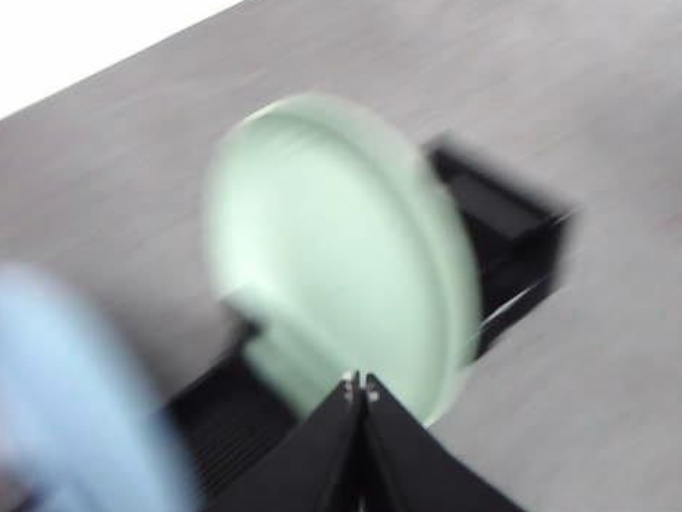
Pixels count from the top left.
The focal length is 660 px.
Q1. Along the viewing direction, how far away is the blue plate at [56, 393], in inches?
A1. Approximately 12.8 inches

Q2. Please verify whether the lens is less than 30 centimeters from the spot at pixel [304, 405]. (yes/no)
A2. No

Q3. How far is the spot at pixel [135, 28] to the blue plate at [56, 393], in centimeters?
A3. Approximately 49.7 centimeters

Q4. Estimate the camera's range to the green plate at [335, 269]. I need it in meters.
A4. Approximately 0.401 meters

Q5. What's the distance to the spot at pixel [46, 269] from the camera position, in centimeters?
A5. Approximately 54.7 centimeters

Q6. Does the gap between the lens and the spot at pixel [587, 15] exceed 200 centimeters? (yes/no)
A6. No

